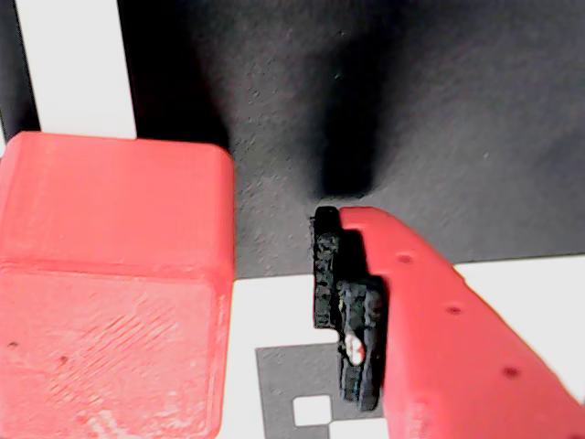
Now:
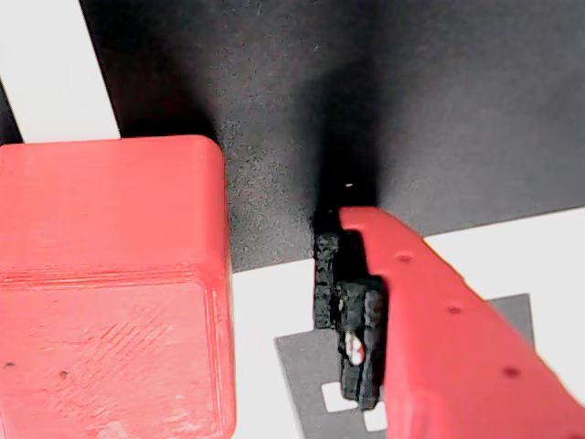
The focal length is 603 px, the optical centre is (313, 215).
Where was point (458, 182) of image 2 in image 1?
[453, 218]
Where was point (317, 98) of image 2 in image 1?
[331, 123]
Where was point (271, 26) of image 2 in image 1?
[297, 51]
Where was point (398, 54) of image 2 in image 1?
[413, 92]
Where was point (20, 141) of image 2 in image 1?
[38, 129]
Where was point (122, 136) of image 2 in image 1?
[138, 136]
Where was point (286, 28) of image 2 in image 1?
[311, 54]
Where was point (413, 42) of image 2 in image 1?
[429, 82]
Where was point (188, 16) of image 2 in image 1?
[219, 31]
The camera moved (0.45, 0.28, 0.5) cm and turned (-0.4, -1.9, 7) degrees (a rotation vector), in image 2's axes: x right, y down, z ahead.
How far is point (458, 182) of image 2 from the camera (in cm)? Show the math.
In image 1: (453, 218)
Lens distortion: small
Corrected for the turn = (453, 218) rotated by (0.4, 1.9, -7) degrees = (473, 195)
Shift in x = 473 - 458 = 15 px
Pixels from centre = 473 - 313 = 160 px
Depth = (focal length * move right - pixels from centre * move ahead) / shift = (603 * 0.45 - 160 * 0.5) / 15 = (271.35 - 80) / 15 = 191.35 / 15 = 12.8 cm
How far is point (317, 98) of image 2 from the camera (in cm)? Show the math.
In image 1: (331, 123)
Lens distortion: small
Corrected for the turn = (331, 123) rotated by (0.4, 1.9, -7) degrees = (339, 116)
Shift in x = 339 - 317 = 22 px
Pixels from centre = 339 - 313 = 26 px
Depth = (focal length * move right - pixels from centre * move ahead) / shift = (603 * 0.45 - 26 * 0.5) / 22 = (271.35 - 13) / 22 = 258.35 / 22 = 11.7 cm
